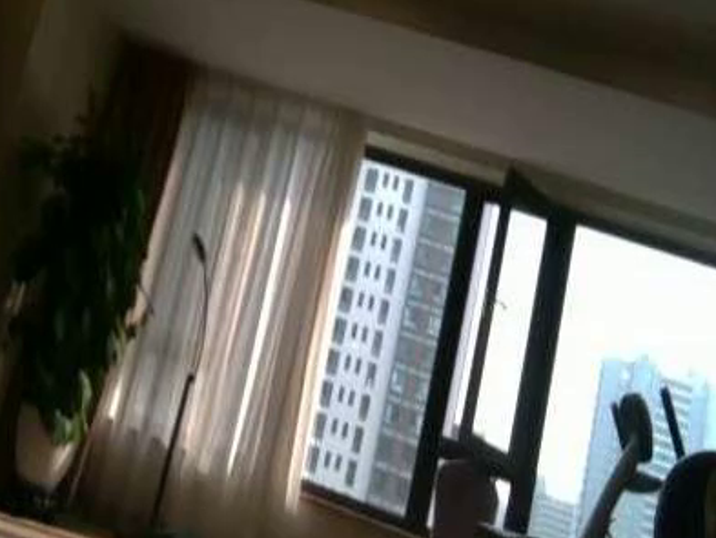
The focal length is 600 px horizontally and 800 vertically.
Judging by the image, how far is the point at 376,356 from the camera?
383.6 cm

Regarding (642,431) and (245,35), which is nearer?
(642,431)

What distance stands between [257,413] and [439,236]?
4.902ft

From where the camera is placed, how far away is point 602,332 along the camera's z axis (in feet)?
12.801

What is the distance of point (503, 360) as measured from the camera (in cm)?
380.6

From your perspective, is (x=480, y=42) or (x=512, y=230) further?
(x=512, y=230)

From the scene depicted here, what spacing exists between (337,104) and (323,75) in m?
0.275

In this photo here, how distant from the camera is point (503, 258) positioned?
3.817 m

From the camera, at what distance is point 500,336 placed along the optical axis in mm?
3818

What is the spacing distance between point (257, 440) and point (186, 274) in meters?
0.931

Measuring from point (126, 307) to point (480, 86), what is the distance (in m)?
2.054

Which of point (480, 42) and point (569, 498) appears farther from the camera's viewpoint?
point (569, 498)

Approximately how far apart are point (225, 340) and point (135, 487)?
0.854 m

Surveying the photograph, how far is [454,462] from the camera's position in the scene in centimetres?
350.5

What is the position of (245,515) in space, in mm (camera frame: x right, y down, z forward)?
(-661, 1071, 3317)

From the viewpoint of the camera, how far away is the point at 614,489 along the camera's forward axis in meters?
2.722

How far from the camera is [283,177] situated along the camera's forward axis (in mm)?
3877

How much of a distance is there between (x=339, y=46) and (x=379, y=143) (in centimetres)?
86.3

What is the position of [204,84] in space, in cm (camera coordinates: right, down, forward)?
(-102.6, -91.2, 394.7)

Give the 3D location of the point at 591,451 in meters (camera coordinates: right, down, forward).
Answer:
(1.425, 0.847, 3.717)

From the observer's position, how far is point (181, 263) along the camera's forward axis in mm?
3728
